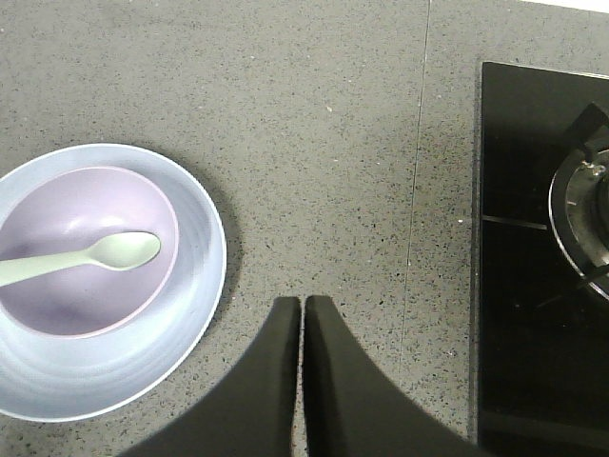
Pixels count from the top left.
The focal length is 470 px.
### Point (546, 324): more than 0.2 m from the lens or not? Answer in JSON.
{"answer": true}

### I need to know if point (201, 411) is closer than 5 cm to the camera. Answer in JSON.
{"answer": false}

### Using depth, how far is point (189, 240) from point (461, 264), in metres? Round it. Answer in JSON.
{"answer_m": 0.23}

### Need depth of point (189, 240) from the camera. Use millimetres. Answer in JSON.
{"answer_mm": 397}

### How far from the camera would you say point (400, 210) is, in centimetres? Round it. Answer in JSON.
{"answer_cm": 43}

